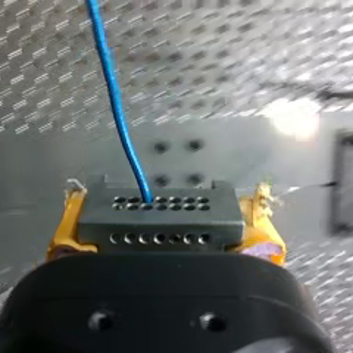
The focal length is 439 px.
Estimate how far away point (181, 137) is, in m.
0.390
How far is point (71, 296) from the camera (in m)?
0.076
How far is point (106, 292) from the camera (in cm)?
7.7
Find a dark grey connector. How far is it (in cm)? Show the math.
Location: (158, 225)
Opposite edges: (80, 215), (243, 221)
Apparent size = sqrt((243 - 80)**2 + (221 - 215)**2) = 163 px
True size ~ 4.3 cm
Distance from the camera = focal length * true size / apparent size = 439 * 4.3 / 163 = 11.6 cm
